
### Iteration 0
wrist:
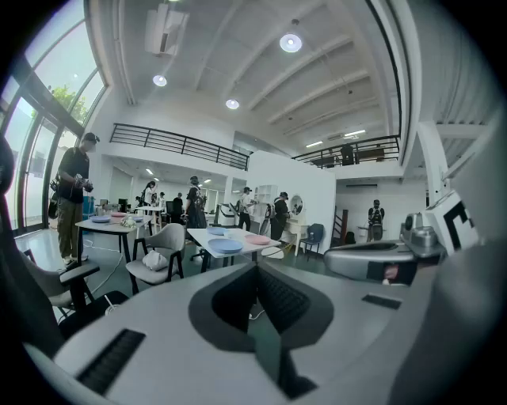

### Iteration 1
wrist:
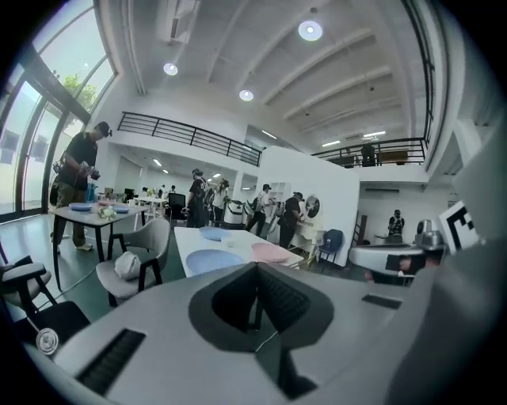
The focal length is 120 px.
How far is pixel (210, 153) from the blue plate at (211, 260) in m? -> 4.59
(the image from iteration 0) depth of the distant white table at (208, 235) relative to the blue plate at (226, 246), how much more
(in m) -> 0.22
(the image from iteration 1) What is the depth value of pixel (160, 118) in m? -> 3.21
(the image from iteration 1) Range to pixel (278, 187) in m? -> 3.68
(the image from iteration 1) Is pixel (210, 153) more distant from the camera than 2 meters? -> Yes
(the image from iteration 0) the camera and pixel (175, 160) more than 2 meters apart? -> Yes
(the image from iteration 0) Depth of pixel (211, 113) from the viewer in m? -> 4.62
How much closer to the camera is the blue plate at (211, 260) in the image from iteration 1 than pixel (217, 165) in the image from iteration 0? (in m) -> 4.36
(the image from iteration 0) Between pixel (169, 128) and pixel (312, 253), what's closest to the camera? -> pixel (312, 253)
